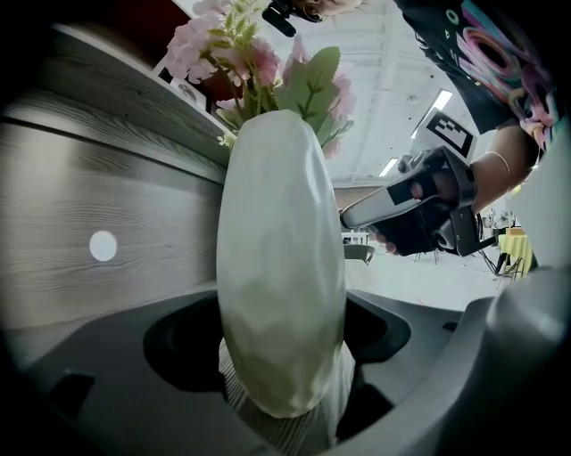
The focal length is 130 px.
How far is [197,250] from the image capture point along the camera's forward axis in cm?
31.8

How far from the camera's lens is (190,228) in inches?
11.82

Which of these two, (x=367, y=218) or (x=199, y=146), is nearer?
(x=367, y=218)

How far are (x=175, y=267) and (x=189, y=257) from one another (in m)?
0.045

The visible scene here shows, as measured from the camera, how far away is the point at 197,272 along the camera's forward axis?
311mm

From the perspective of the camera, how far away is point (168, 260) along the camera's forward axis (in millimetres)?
238

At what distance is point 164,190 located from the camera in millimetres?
233

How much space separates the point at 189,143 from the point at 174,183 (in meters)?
0.103

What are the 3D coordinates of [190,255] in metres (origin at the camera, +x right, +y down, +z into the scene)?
(-0.242, 0.072, 0.296)

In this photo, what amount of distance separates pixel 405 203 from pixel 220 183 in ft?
1.467

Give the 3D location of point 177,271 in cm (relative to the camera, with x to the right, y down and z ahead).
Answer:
(-25.4, 10.4, 25.5)

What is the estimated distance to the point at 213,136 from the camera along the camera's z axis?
24.3 cm

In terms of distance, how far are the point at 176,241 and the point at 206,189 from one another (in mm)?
170

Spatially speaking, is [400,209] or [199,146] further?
[199,146]

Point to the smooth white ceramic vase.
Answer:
[280,266]

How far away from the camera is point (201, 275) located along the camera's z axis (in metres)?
0.319

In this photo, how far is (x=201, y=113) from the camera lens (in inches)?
6.96
